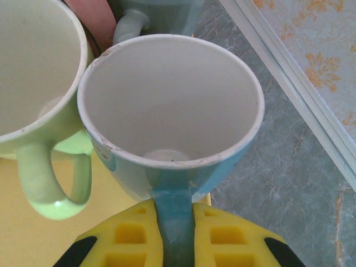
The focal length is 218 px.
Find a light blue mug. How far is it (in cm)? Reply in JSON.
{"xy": [166, 106], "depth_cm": 14.1}
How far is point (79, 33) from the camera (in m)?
0.10
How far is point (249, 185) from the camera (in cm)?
19.9
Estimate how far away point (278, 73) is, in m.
0.25
